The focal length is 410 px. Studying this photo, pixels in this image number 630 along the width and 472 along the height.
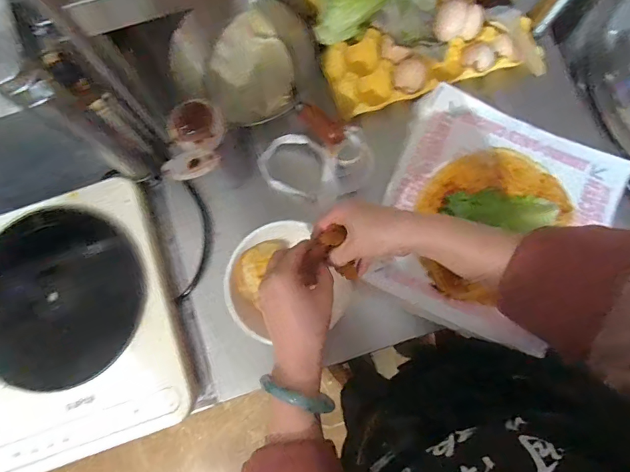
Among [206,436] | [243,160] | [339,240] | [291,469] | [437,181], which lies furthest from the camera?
[206,436]

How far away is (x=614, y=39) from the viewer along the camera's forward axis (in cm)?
60.7

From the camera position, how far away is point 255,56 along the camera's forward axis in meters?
0.57

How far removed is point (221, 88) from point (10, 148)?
1.007 ft

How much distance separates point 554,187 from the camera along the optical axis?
1.772 feet

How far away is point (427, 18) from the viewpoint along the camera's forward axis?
52.9 cm

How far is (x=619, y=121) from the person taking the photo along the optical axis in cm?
60.2

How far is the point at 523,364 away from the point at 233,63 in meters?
0.54

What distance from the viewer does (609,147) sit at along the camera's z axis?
0.62m

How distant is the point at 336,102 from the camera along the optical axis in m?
0.57

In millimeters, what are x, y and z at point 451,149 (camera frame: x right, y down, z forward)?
(184, -118, 554)

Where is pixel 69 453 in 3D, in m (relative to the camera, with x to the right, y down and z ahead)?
(-0.280, 0.247, 0.480)

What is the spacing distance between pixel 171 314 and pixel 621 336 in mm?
448

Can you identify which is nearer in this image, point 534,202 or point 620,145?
point 534,202

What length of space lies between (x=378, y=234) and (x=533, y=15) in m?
0.44

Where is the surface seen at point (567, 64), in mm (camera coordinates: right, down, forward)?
(381, -260, 617)

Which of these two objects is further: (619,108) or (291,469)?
(619,108)

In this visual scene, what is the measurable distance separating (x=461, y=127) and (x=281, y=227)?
0.28 metres

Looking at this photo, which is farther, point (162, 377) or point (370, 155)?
point (370, 155)

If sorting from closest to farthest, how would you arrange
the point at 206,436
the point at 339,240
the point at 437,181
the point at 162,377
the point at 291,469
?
the point at 291,469
the point at 339,240
the point at 162,377
the point at 437,181
the point at 206,436

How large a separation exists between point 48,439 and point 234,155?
1.345ft

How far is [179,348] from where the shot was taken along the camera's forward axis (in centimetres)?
50.2

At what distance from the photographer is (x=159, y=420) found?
48.1 cm
